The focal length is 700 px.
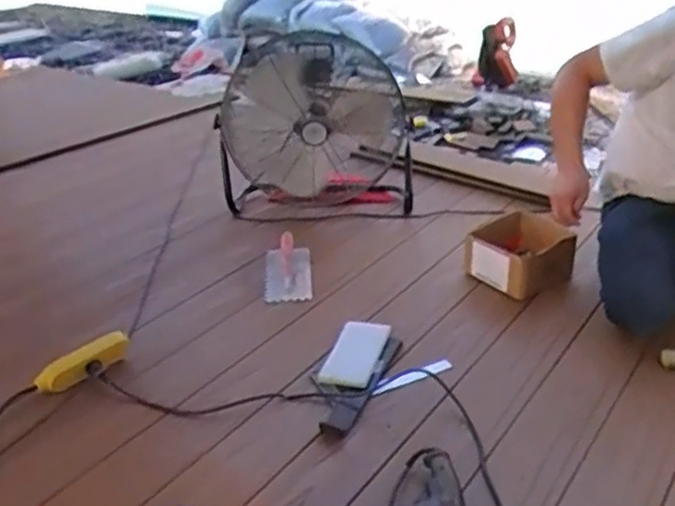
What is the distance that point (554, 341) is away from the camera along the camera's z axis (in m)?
1.53

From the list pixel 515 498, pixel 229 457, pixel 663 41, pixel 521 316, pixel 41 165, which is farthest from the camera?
pixel 41 165

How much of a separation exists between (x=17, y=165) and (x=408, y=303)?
1.62 m

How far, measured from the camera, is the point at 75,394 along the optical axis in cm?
139.7

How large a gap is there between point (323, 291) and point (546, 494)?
30.54 inches

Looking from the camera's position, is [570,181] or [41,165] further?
[41,165]

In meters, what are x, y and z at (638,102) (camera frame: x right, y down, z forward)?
(0.666, -0.332, 1.518)

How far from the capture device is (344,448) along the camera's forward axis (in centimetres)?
127.4

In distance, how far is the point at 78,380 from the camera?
143.0 centimetres

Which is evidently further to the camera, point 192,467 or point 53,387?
point 53,387

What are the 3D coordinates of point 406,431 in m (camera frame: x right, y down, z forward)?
(0.128, 0.333, 1.304)

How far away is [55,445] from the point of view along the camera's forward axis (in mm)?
1314

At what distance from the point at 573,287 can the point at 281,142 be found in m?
0.93

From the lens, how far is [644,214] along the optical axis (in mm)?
1627

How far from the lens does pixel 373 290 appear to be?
1754 millimetres

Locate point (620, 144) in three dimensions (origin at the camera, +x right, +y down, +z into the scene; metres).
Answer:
(0.660, -0.254, 1.607)

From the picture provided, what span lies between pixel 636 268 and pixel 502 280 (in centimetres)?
31.0

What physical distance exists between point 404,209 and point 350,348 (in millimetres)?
709

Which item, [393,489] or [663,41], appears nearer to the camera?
[393,489]

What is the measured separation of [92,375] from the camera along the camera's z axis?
1429 mm

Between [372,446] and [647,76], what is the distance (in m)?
0.96

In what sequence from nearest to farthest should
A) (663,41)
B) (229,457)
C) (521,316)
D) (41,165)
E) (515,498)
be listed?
(515,498) → (229,457) → (663,41) → (521,316) → (41,165)

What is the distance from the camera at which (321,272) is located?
6.033 feet
